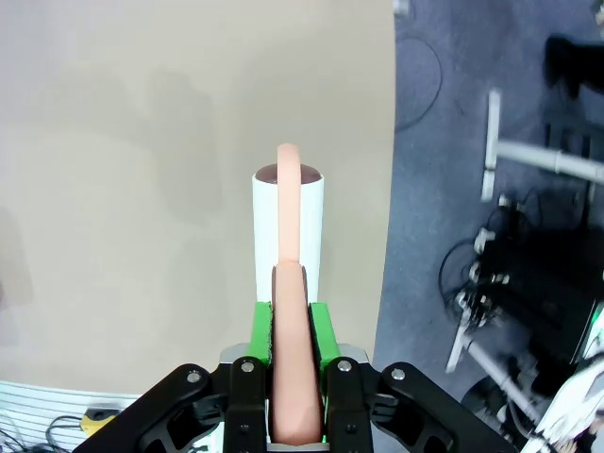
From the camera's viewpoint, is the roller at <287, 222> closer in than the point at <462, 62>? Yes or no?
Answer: Yes
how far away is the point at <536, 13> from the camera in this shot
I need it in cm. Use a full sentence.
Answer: In this image, the depth of the point at <536, 13> is roughly 117 centimetres.
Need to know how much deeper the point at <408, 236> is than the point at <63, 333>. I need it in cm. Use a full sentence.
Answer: Behind the point at <63, 333>, at a greater camera distance, sits the point at <408, 236>, by 103 centimetres.
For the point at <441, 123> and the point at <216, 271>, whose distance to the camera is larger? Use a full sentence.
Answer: Measured from the camera, the farther of the point at <441, 123> and the point at <216, 271> is the point at <441, 123>.
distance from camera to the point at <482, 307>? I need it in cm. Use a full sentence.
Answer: The camera's distance to the point at <482, 307> comes out to 156 centimetres.
